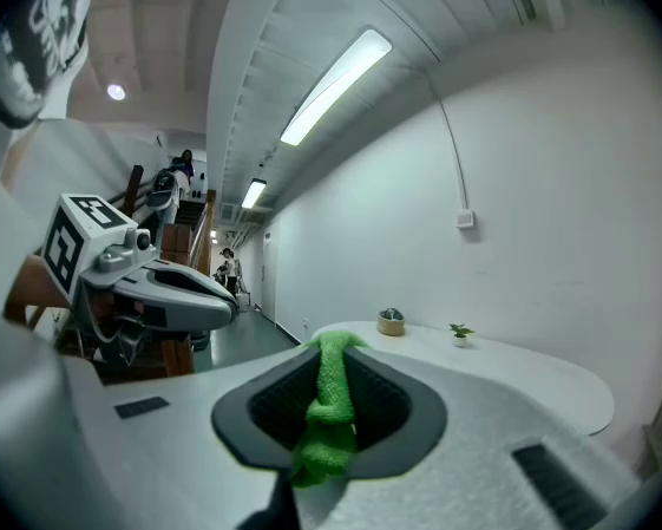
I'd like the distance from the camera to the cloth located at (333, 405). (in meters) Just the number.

0.08

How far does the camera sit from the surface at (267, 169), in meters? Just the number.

2.50

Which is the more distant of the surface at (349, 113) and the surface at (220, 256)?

surface at (220, 256)

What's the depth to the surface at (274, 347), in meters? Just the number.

2.27

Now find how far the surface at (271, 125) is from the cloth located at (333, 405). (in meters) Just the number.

2.31

